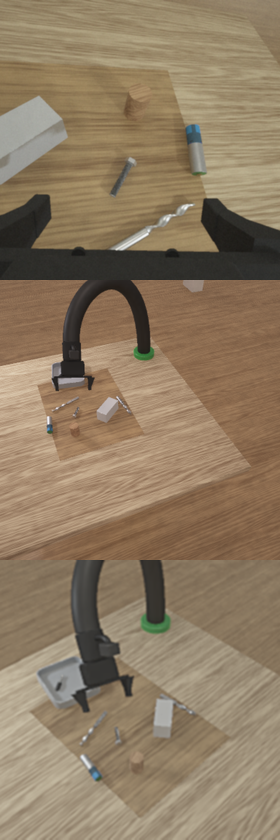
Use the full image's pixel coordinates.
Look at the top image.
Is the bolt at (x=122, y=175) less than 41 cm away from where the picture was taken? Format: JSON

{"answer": true}

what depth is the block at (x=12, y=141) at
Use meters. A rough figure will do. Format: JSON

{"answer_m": 0.14}

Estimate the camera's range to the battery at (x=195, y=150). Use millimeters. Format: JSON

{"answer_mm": 214}

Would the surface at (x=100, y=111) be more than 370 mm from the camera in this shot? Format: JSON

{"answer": false}

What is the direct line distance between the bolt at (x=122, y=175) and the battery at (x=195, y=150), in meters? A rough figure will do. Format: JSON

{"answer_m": 0.10}

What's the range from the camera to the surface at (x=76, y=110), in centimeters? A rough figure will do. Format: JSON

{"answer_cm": 22}

